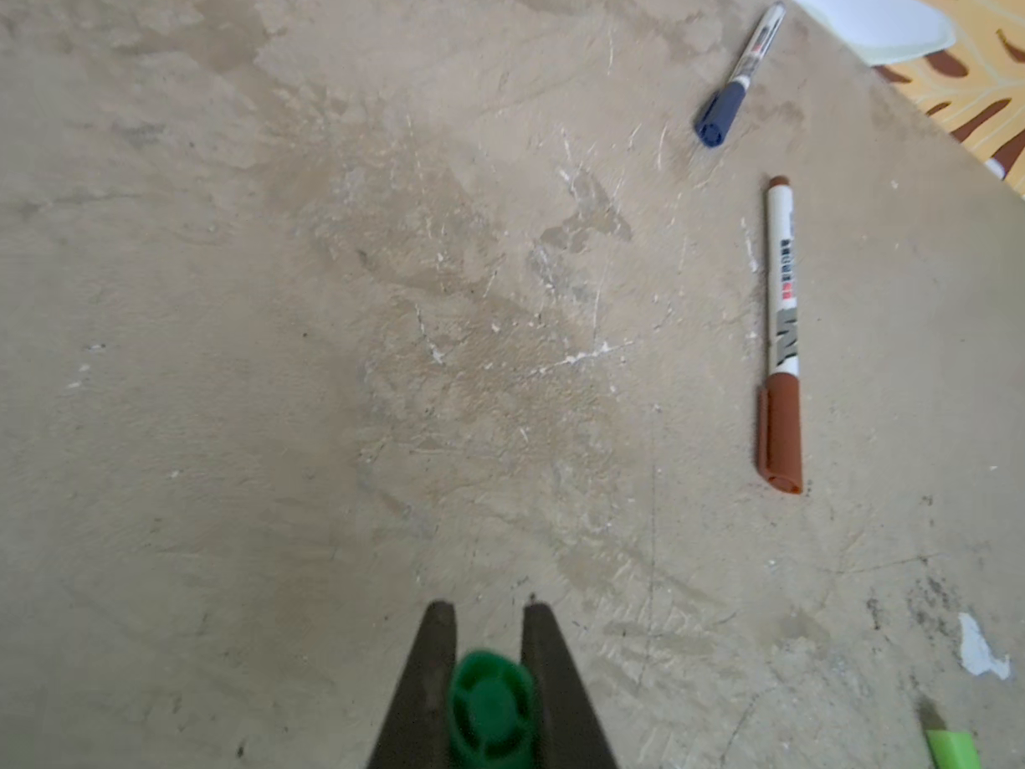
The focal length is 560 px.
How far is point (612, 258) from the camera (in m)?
0.215
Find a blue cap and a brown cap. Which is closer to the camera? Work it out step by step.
Blue cap: at (720, 110), depth ≈ 26.5 cm
Brown cap: at (782, 393), depth ≈ 21.4 cm
Compare the depths: 21.4 < 26.5
Closer to the camera: brown cap
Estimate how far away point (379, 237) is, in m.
0.177
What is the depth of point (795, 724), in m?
0.177
